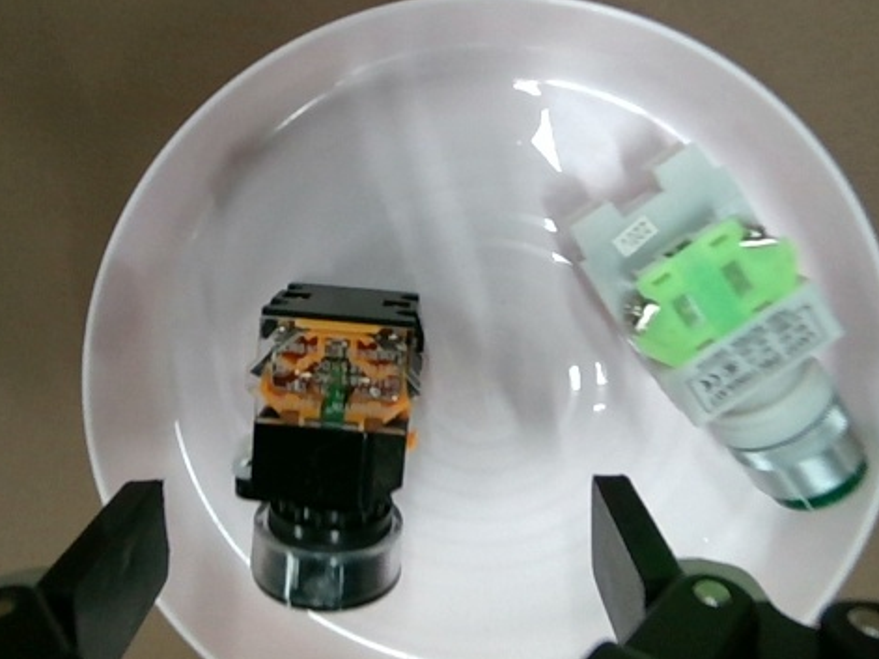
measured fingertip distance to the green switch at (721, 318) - 0.08 metres
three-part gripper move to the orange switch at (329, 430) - left 0.01 metres, up 0.02 metres, back 0.01 metres
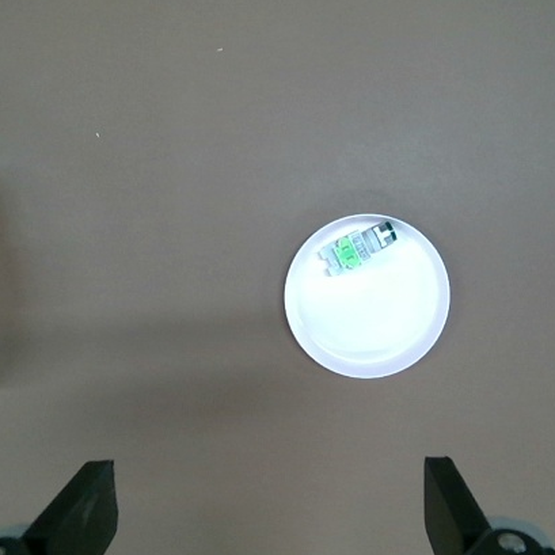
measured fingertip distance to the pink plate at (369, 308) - 0.45 metres
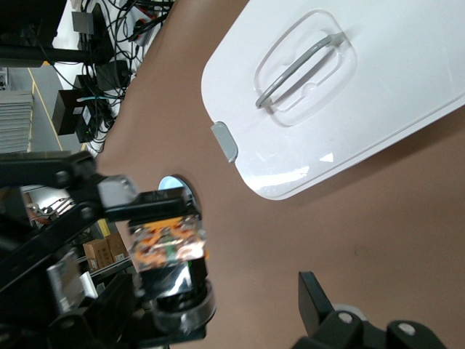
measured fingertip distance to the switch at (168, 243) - 0.05 metres
